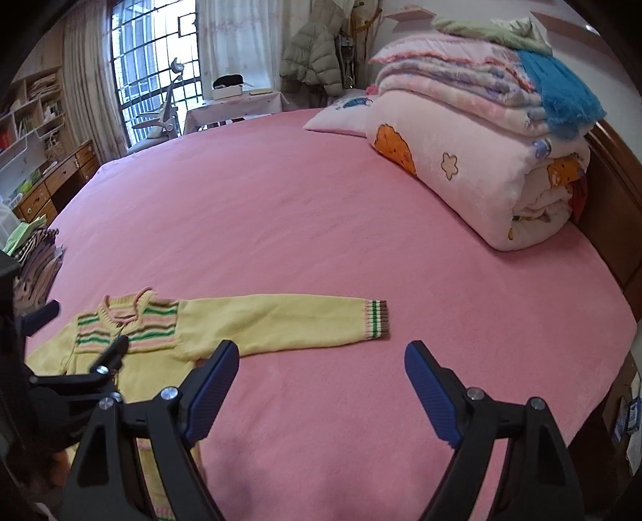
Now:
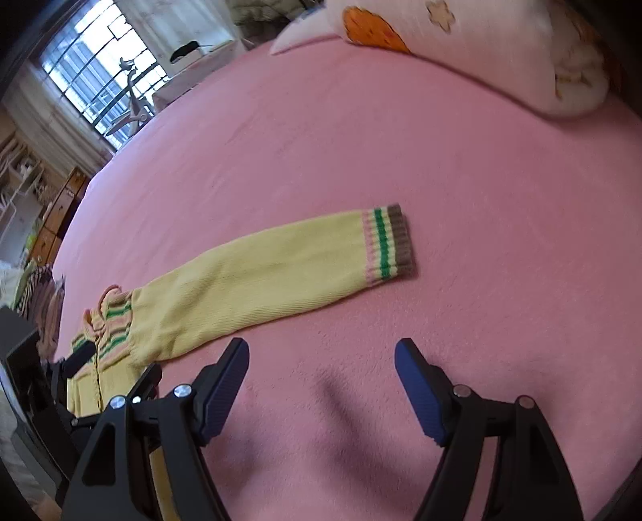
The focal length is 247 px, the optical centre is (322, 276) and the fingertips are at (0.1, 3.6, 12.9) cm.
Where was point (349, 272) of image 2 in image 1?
[355, 331]
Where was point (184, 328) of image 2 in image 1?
[236, 340]
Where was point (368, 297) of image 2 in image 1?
[363, 345]
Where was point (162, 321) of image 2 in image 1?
[217, 331]
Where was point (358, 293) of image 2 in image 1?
[358, 342]
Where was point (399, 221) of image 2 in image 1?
[384, 310]
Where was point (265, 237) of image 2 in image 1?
[305, 298]
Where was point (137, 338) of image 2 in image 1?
[185, 337]
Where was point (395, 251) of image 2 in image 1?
[381, 325]
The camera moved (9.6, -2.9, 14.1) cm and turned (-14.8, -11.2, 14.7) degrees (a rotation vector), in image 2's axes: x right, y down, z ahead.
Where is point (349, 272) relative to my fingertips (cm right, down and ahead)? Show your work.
In image 1: (355, 331)
Lens distortion: small
With the camera's turn undone = (355, 331) rotated by (14.8, 11.2, -14.7) degrees = (410, 251)
Disparity in x = 410 - 349 = 61 px
Pixels from centre = 410 - 322 = 88 px
Depth = (focal length * move right - pixels from centre * move ahead) / disparity = (247 * 9.6 - 88 * 14.1) / 61 = (2371.2 - 1240.8) / 61 = 1130.4 / 61 = 18.5 cm
Right of the camera = (x - centre x) * depth / focal length = (349 - 322) * 18.5 / 247 = 2.0 cm
Down from the camera = (y - centre y) * depth / focal length = (272 - 276) * 18.5 / 247 = -0.3 cm
From the fingertips = (right, down, depth) - fingertips = (2.0, -0.3, 18.5) - (0.1, 3.6, 12.9) = (1.9, -3.9, 5.6) cm
Between the fingers? no
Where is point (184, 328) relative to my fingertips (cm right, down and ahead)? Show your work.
In image 1: (236, 340)
Lens distortion: too large to triangulate
Depth: about 21.2 cm
Right of the camera: about -13.5 cm
Down from the camera: about 5.1 cm
From the fingertips = (right, down, depth) - fingertips = (-13.5, 5.1, 21.2) - (0.1, 3.6, 12.9) = (-13.6, 1.5, 8.3) cm
Between the fingers? no
